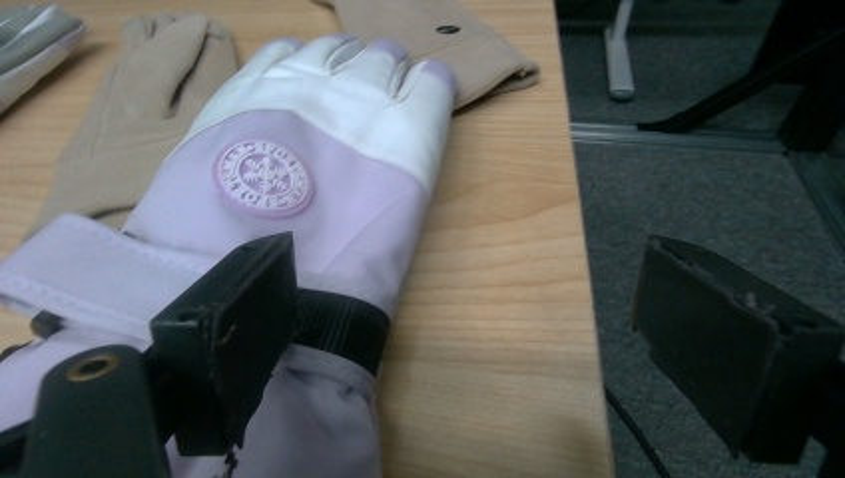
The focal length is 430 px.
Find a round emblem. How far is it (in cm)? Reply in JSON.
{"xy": [262, 182], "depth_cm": 13.5}
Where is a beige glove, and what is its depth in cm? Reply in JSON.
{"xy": [441, 34], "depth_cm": 27.1}
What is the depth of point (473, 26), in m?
0.273
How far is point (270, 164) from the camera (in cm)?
13.9
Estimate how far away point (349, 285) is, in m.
0.112
